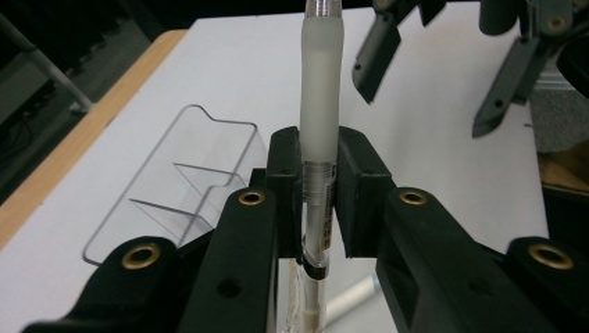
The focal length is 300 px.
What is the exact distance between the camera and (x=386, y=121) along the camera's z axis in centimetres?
31.4

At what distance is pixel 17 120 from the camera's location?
166.2cm

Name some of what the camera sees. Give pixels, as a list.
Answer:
- clear pen (318, 139)

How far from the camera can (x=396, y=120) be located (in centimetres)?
31.3

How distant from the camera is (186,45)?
0.511 metres

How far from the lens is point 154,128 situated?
397 millimetres

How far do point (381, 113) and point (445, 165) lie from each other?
8.9 cm

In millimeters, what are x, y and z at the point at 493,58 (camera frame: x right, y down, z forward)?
(222, -120, 334)

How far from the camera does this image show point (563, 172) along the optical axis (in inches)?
12.05

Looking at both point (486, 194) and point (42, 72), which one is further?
point (42, 72)

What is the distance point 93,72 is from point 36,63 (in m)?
0.532

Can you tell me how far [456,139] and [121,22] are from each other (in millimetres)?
2640

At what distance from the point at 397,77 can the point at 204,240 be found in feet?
1.091

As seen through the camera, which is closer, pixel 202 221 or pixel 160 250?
pixel 160 250

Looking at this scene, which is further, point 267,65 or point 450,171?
point 267,65

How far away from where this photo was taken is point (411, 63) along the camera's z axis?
35.9 cm

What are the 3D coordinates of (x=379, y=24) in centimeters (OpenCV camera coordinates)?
(4.3, -7.3, 15.3)

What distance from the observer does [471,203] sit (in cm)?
24.4
